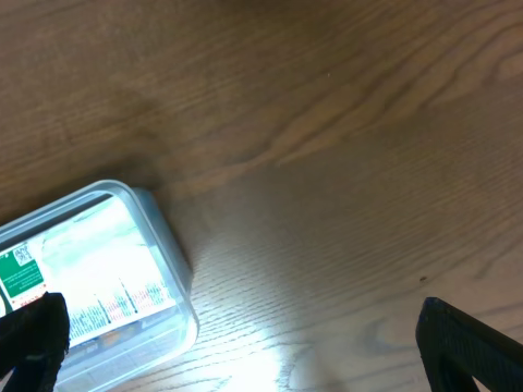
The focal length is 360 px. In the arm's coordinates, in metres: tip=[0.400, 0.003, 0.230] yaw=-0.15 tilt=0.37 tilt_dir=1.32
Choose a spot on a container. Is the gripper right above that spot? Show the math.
Container: at (88, 249)
Going straight down, the gripper lands at: (233, 215)
Gap right in the image: about -0.112 m
Gap up in the image: about -0.019 m
Image right, in the arm's axes = (cos(yaw), sin(yaw)) = (cos(-0.15), sin(-0.15)) = (0.989, -0.149)
Image up, in the arm's axes = (-sin(yaw), cos(yaw)) = (0.149, 0.989)
Move = gap right * image right + gap up * image up = -0.112 * (0.989, -0.149) + (-0.019) * (0.149, 0.989) = (-0.114, -0.002) m
Goal = tip + move = (0.400, 0.003) + (-0.114, -0.002) = (0.286, 0.001) m
Distance to move = sqrt((-0.114)^2 + (-0.002)^2) = 0.114 m
Lined up (within 0.02 m)? 0.114 >= 0.02, so no
